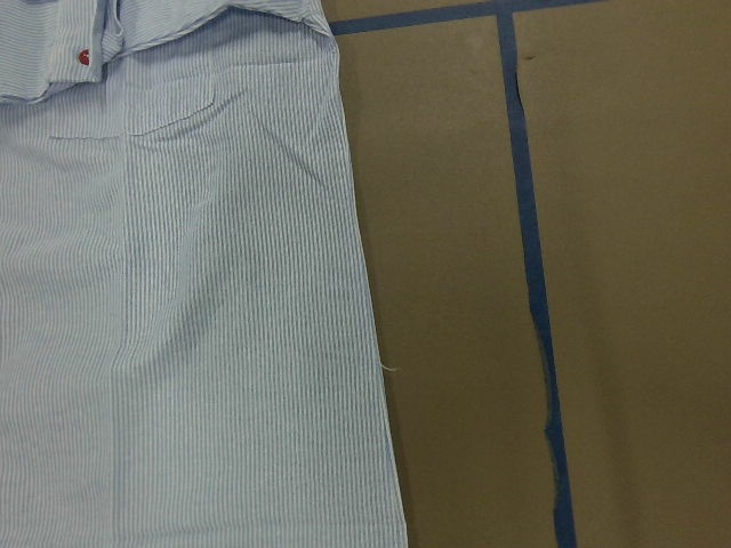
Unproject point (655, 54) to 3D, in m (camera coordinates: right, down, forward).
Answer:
(0.172, -0.130, 0.314)

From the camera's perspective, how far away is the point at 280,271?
314 mm

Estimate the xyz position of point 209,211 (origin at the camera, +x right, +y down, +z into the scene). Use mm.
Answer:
(-96, -37, 323)

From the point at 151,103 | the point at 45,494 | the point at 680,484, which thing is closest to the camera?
the point at 680,484

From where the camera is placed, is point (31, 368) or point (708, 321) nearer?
point (708, 321)

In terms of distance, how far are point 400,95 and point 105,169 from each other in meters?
0.194

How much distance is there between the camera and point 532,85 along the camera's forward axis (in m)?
0.319

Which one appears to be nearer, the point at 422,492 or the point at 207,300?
the point at 422,492

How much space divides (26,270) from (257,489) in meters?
0.199

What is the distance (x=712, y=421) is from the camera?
0.895ft

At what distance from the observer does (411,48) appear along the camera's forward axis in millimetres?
333

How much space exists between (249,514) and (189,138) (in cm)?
22.9

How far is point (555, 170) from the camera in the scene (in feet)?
1.009

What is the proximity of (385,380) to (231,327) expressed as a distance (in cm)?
9.5

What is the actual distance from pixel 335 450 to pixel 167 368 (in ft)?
0.357

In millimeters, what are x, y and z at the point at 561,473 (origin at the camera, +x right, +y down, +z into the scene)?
(102, 105, 276)

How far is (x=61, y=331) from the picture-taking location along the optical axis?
0.319 metres

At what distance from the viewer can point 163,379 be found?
308mm

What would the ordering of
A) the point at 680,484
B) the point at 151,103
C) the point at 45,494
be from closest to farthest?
the point at 680,484, the point at 45,494, the point at 151,103

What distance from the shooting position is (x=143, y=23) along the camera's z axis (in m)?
0.353

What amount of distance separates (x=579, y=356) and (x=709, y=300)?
3.00 inches

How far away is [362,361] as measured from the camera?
29.8cm

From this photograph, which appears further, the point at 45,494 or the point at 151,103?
the point at 151,103
